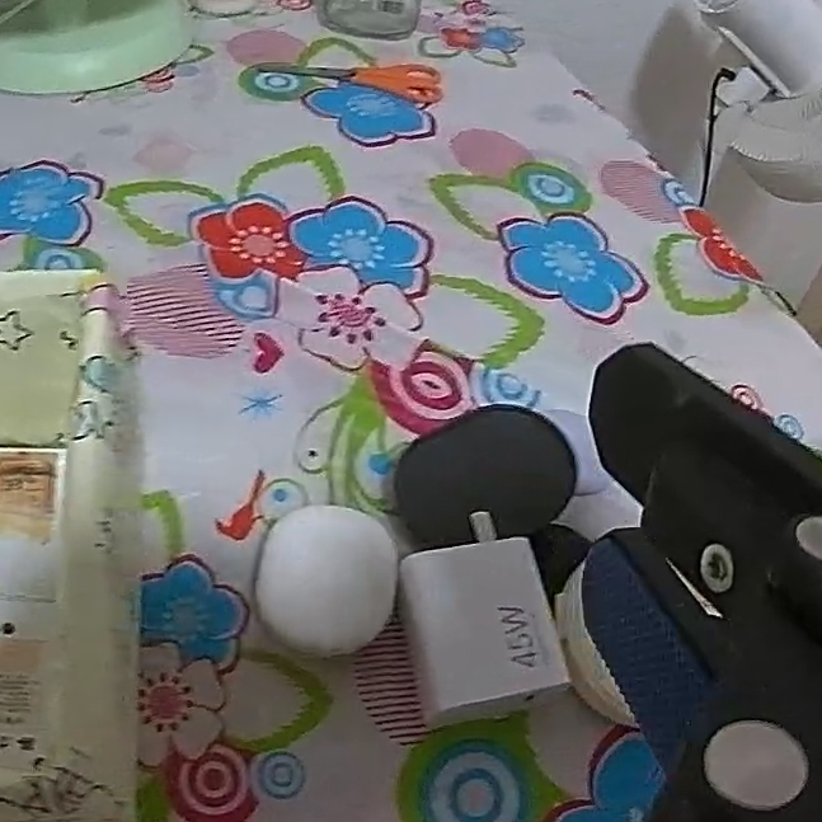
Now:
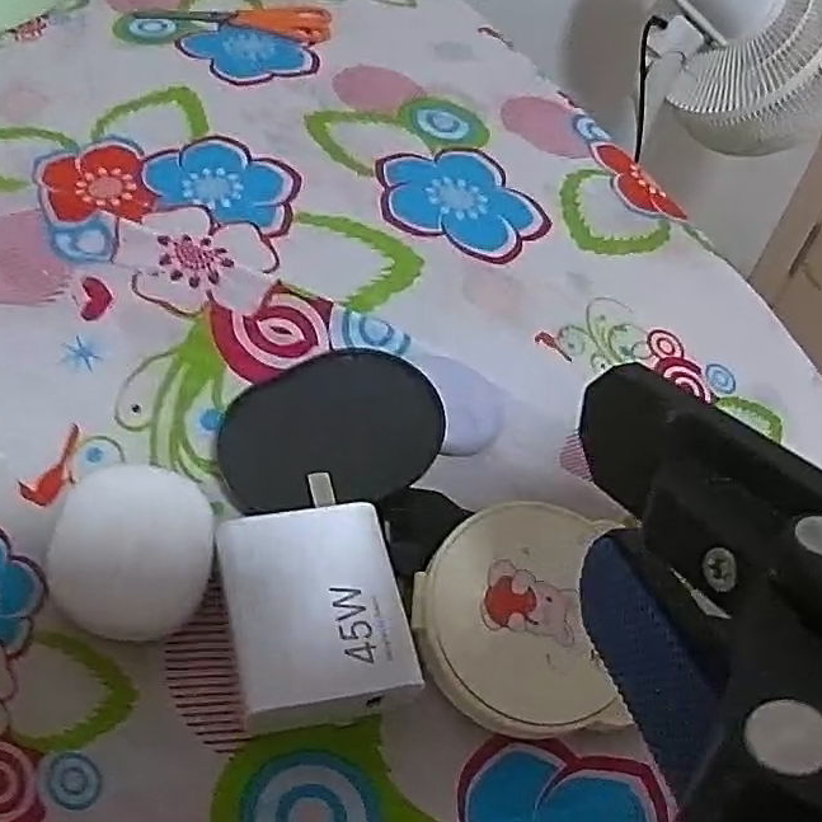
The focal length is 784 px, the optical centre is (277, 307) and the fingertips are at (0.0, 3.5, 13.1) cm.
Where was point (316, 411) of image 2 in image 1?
[475, 458]
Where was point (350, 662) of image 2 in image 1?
[515, 667]
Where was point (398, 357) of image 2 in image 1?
[533, 411]
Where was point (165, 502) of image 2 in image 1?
[355, 538]
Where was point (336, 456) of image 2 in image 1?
[493, 498]
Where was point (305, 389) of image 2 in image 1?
[464, 440]
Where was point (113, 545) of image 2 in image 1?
[314, 576]
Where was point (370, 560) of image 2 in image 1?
[528, 585]
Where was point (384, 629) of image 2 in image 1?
[541, 640]
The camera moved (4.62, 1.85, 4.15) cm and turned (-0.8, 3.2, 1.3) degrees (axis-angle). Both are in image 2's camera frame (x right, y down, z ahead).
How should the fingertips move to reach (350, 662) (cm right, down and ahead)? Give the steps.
Match in image 1: (515, 667)
Lens distortion: too large to triangulate
Depth by eye ~ 18.1 cm
Right of the camera ~ 1.8 cm
Down from the camera ~ 8.9 cm
From the fingertips = (right, down, depth) - fingertips = (1.8, 8.9, 18.1) - (0.0, 3.5, 13.1) = (1.8, 5.4, 5.0) cm
Would the fingertips close on that exact spot? no
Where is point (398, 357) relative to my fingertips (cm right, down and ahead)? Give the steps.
Match in image 1: (533, 411)
Lens distortion: too large to triangulate
Depth by eye ~ 25.8 cm
Right of the camera = (x - centre x) * depth / focal length = (398 - 277) * 25.8 / 784 = 4.0 cm
Down from the camera = (y - centre y) * depth / focal length = (357 - 307) * 25.8 / 784 = 1.6 cm
From the fingertips = (right, down, depth) - fingertips = (4.0, 1.6, 25.8) - (0.0, 3.5, 13.1) = (4.0, -1.9, 12.7) cm
Would the fingertips close on that exact spot? no
